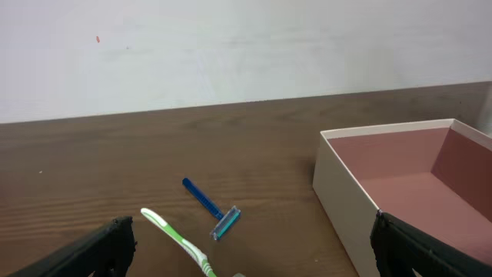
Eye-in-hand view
### Turn this photo 90° to the right: does the toothbrush at <151, 215> end up above or below the blue razor at <227, 219>?
A: below
B: above
B

### Rotate the picture 90 degrees clockwise. Does the toothbrush at <151, 215> end up above or below the blue razor at <227, 219>?
A: below
B: above
B

